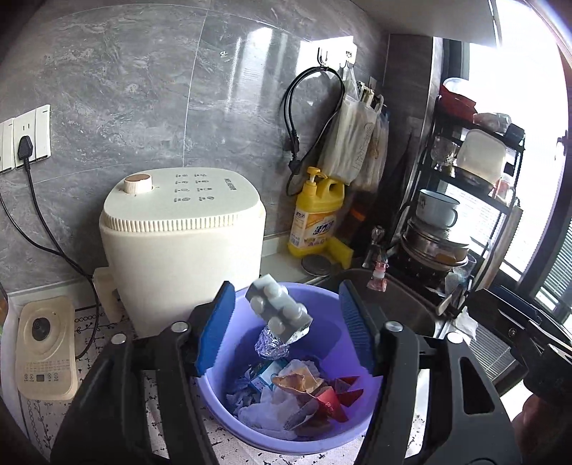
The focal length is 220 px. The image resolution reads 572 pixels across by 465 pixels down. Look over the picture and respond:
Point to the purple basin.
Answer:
(324,442)

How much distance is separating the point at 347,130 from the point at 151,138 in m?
0.434

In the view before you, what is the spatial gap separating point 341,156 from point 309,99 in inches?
6.39

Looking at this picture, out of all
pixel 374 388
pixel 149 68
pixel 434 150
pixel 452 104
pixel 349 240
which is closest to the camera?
pixel 374 388

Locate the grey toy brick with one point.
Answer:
(281, 313)

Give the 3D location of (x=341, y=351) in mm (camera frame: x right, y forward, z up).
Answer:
(75, 257, -164)

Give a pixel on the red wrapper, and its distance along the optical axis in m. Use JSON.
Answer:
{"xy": [331, 399], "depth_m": 0.164}

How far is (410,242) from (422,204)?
0.399 ft

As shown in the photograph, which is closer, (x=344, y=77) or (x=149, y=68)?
(x=149, y=68)

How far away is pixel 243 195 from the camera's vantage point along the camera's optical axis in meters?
0.250

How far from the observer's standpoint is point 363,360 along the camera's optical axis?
7.0 centimetres

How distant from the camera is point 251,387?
0.697ft

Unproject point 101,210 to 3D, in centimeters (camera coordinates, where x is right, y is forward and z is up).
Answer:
(-32.9, 29.1, 3.4)

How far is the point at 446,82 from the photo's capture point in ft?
1.434

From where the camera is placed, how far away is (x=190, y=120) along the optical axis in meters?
0.331

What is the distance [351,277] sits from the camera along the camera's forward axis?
60.2 cm

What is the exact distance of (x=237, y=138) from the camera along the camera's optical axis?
40.6cm

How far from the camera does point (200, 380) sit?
136mm

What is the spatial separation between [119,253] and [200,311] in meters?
0.144

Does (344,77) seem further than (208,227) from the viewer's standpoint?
Yes

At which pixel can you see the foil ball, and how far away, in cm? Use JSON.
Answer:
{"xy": [271, 344], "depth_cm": 24.6}
